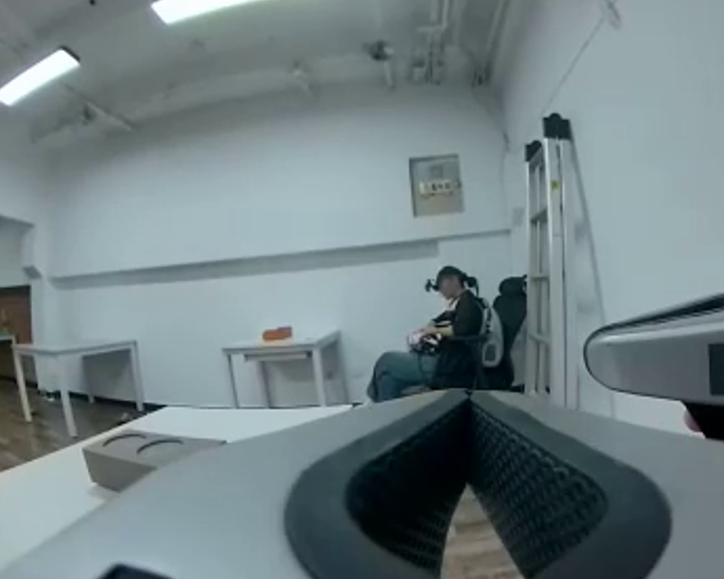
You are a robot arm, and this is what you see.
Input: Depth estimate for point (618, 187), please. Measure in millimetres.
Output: 1052 millimetres
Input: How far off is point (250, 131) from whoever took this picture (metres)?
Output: 2.953 metres
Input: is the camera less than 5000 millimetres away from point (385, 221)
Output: yes
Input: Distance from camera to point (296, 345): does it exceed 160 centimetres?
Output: yes
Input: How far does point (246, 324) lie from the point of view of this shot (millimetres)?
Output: 3091 millimetres
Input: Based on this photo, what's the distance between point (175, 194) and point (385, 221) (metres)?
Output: 2.166 metres
